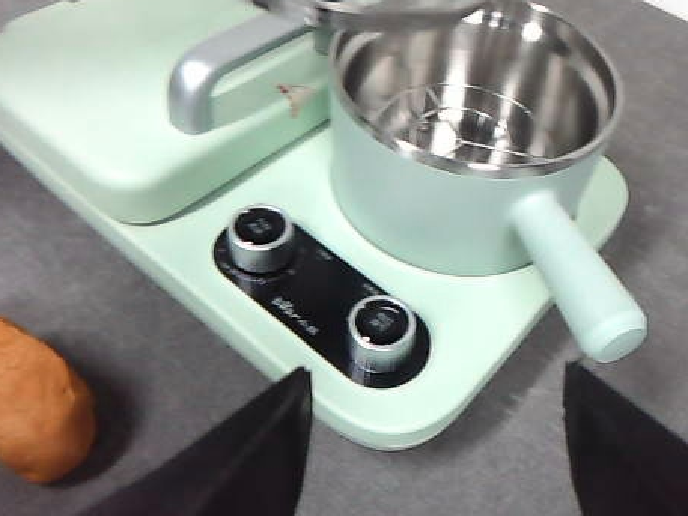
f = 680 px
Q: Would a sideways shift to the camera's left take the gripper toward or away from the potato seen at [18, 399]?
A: toward
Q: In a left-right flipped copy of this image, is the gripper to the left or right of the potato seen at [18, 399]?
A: left
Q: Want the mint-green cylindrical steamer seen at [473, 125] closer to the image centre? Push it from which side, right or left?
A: right
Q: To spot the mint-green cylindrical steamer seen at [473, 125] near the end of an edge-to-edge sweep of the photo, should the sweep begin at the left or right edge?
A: left
